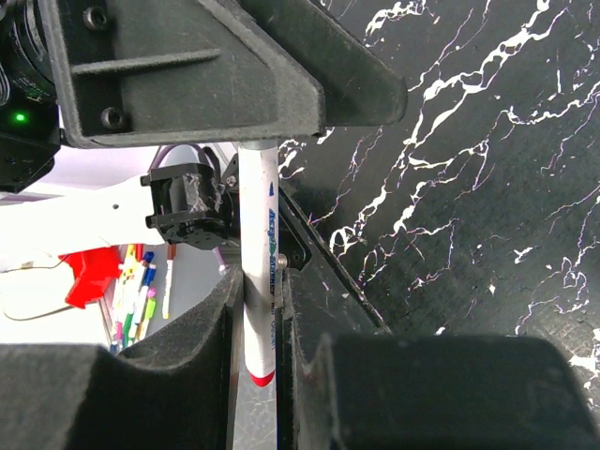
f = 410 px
Point (578, 115) lies at roughly 288 mm from the camera.
The distance between the camera and point (188, 322) comes out to 91 mm.
The vector from point (22, 44) to point (188, 322) has a length of 176 mm.
The depth of point (187, 155) exceeds that of point (582, 305) by 207 mm.
The camera is separated from point (376, 97) by 146 mm.
